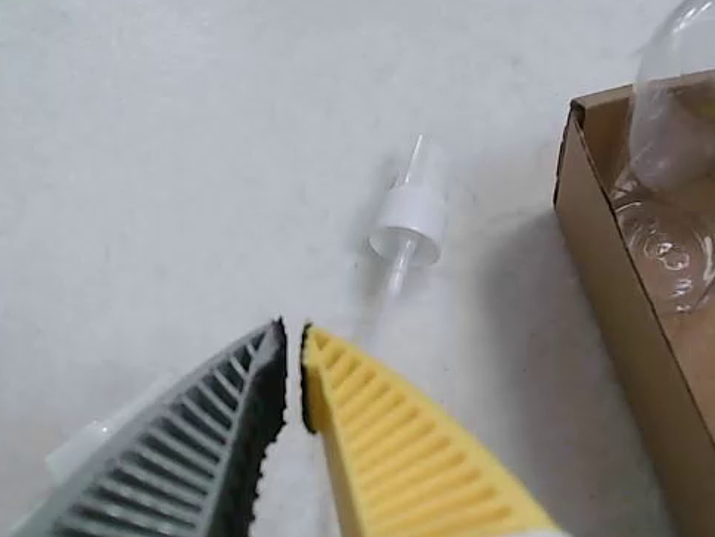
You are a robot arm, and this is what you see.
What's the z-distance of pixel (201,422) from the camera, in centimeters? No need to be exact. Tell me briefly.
The photo places pixel (201,422) at a depth of 10 centimetres.

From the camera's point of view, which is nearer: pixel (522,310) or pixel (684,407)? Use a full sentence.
In this photo, of pixel (522,310) and pixel (684,407), the one closer to the camera is pixel (684,407).

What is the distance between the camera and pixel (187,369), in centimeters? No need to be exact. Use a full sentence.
In this image, the depth of pixel (187,369) is roughly 22 centimetres.

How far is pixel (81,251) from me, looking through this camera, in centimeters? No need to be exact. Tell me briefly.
Looking through the camera, pixel (81,251) is about 25 centimetres away.

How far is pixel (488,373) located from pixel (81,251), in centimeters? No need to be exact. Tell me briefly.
The distance of pixel (488,373) from pixel (81,251) is about 15 centimetres.

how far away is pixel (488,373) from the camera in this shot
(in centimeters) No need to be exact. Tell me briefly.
The camera sees pixel (488,373) at a depth of 20 centimetres.

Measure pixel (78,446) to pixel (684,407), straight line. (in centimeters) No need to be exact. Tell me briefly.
distance from pixel (78,446) to pixel (684,407) is roughly 17 centimetres

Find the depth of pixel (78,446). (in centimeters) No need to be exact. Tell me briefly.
The camera's distance to pixel (78,446) comes out to 20 centimetres.

